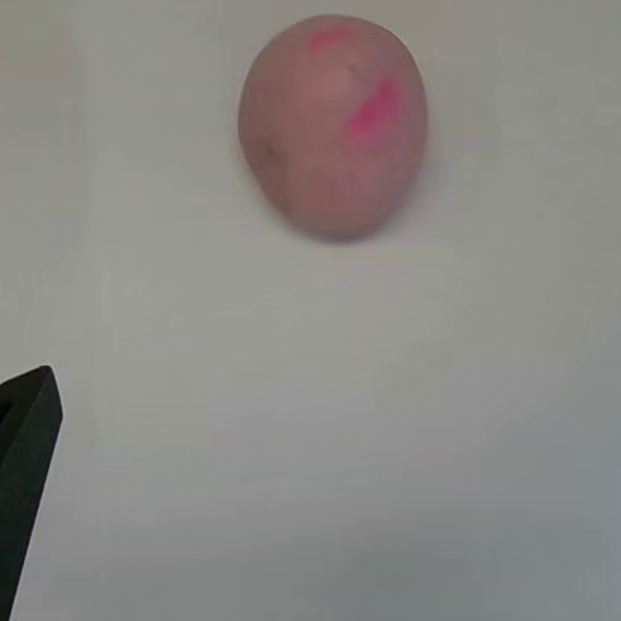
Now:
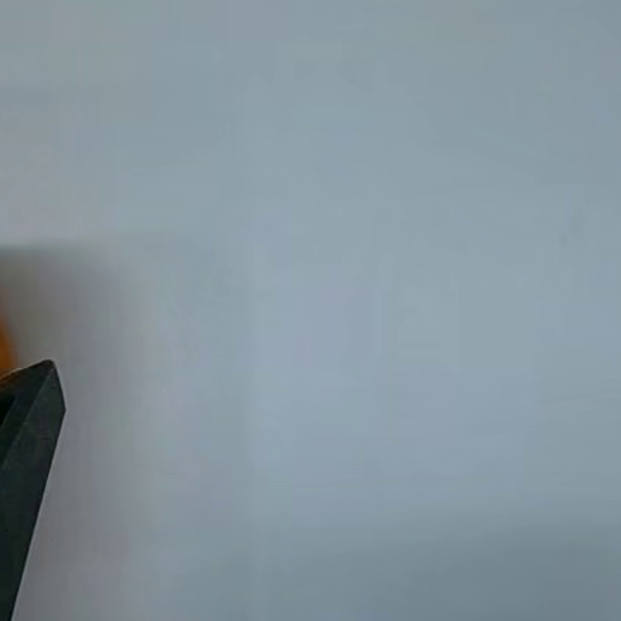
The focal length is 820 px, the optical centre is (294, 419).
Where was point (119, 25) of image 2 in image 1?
out of view
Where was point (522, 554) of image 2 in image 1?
[378, 383]
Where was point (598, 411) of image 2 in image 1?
[454, 226]
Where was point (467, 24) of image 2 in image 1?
out of view
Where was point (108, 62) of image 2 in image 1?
out of view
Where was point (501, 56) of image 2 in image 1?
out of view
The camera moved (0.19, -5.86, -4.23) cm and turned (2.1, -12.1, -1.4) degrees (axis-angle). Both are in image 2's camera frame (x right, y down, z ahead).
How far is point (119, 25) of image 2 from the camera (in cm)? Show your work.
In image 1: out of view, so can't triangulate
Depth ~ 41.5 cm
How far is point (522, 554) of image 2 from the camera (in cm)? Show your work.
In image 1: (378, 383)
Lens distortion: small
Without the rotation = (378, 383) rotated by (-2.1, 12.1, 1.4) degrees = (560, 417)
Disparity in y = 417 - 554 = -137 px
Pixels from centre = 417 - 419 = -2 px
Depth = (focal length * move down - pixels from centre * move ahead) / disparity = (820 * (-5.86) - (-2) * (-4.23)) / (-137) = (-4805.2 - 8.46) / (-137) = -4813.66 / (-137) = 35.1 cm
